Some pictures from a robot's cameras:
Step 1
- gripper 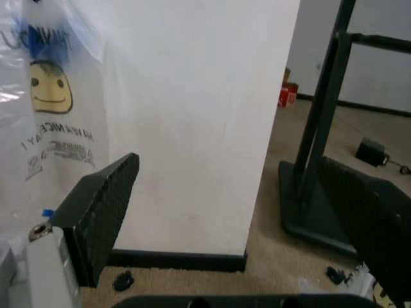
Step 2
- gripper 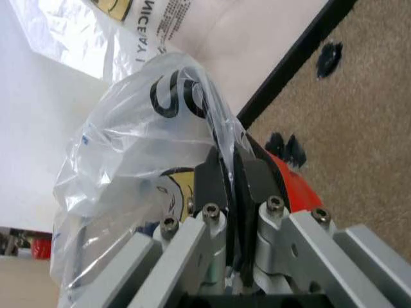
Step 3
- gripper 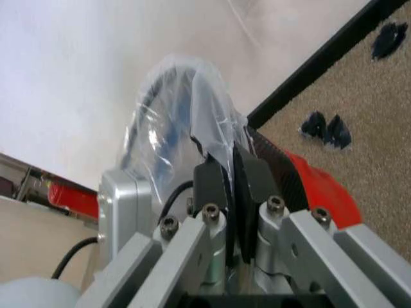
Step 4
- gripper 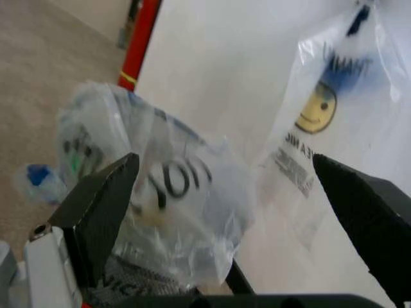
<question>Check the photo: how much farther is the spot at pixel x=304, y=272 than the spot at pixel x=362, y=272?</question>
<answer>6.5 centimeters.</answer>
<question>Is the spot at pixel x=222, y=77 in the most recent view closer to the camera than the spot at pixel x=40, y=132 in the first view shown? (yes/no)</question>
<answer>No.</answer>
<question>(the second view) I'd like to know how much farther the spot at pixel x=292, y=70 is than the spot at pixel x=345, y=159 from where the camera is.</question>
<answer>11.1 centimeters.</answer>
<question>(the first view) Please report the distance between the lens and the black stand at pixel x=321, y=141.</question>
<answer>80.7 centimeters.</answer>
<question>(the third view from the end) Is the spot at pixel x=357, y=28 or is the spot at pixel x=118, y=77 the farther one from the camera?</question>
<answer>The spot at pixel x=357, y=28.</answer>
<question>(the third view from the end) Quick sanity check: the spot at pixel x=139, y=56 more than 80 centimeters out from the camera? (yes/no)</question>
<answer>No.</answer>
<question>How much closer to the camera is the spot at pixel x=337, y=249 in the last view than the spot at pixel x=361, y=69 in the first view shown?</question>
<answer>242.0 centimeters.</answer>
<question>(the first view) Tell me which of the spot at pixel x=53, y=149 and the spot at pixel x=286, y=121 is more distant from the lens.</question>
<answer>The spot at pixel x=286, y=121.</answer>
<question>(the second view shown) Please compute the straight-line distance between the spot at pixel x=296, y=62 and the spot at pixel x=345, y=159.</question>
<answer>19.4 centimeters.</answer>
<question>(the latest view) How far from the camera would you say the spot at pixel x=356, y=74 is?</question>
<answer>39.3 centimeters.</answer>
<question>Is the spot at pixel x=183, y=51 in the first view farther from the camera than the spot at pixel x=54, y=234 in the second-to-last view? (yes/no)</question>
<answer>No.</answer>
